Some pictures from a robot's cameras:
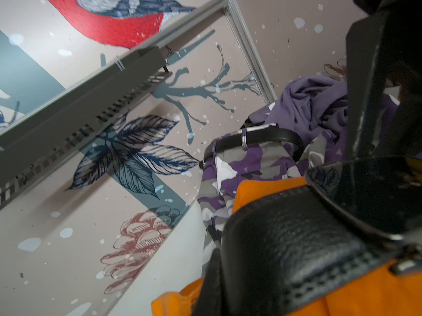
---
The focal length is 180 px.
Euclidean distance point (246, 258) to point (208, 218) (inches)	14.3
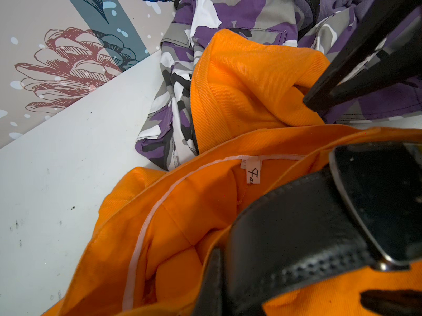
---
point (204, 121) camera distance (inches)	8.6
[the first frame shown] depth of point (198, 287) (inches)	5.4
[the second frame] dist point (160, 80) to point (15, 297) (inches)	15.6
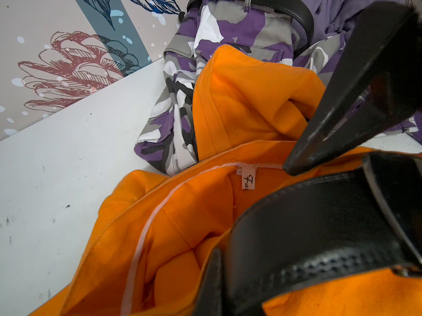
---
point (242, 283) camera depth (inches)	2.4
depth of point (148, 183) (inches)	8.3
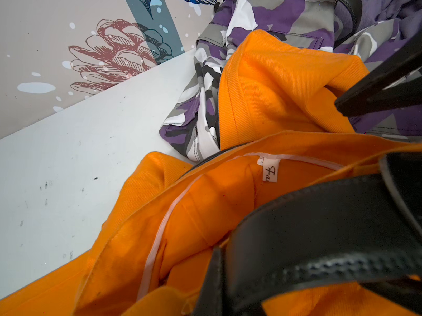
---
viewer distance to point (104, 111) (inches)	16.8
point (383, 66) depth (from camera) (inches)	3.1
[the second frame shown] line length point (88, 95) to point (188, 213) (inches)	16.7
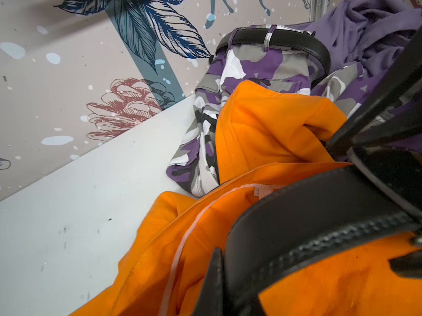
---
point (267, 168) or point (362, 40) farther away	point (362, 40)
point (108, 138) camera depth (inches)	22.6
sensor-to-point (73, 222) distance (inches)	14.8
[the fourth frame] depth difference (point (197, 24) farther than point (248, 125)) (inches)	11.4
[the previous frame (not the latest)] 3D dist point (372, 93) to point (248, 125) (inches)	5.0
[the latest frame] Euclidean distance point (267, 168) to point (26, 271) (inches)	17.3
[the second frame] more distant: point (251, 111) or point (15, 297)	point (15, 297)
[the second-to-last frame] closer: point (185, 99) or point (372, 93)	point (372, 93)
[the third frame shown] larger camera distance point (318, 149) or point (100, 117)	point (100, 117)
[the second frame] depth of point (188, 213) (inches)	7.1
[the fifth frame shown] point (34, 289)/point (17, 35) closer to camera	point (34, 289)
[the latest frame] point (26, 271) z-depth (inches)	13.3
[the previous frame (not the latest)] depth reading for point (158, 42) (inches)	19.4
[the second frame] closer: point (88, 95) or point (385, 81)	point (385, 81)
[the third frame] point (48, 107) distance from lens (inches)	18.6
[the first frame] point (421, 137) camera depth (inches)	3.3
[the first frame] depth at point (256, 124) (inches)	23.5
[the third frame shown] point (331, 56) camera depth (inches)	11.0
